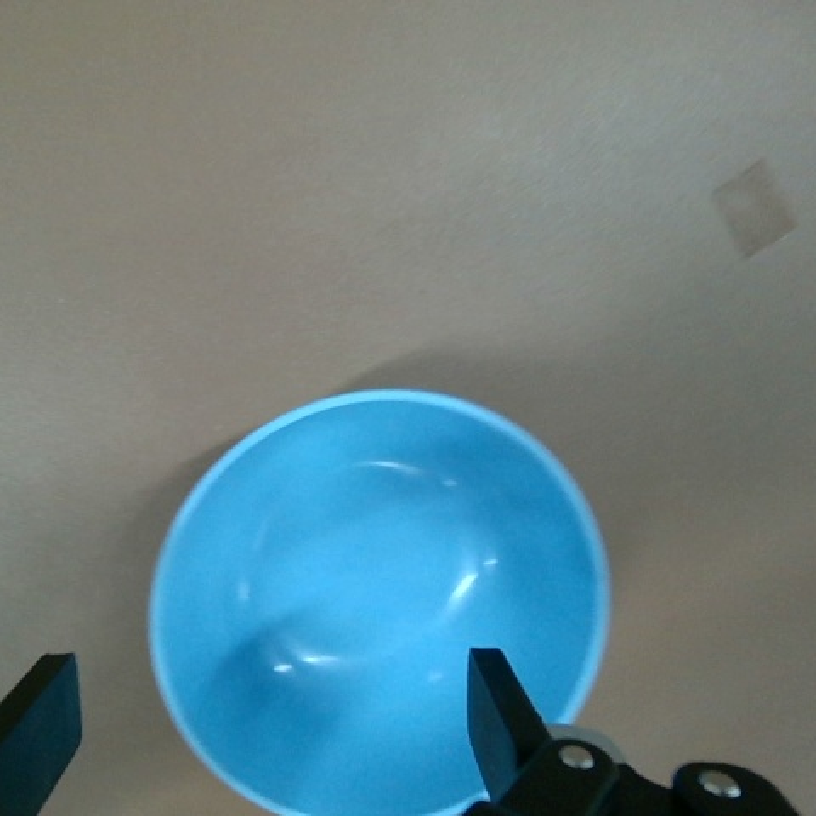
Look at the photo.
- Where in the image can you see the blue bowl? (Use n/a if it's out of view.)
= (381, 604)
